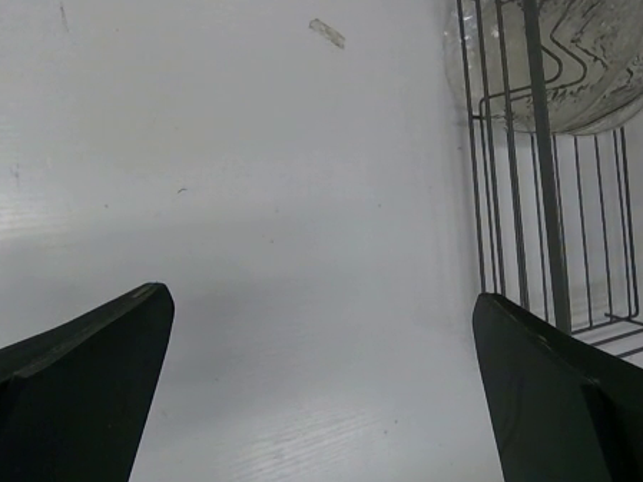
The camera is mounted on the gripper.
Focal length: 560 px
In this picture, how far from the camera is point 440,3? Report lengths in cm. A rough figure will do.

about 46cm

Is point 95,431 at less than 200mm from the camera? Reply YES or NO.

YES

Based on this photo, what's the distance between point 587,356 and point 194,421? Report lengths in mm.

about 296mm

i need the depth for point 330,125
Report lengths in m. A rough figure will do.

about 0.40m

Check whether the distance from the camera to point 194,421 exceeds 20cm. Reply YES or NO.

YES

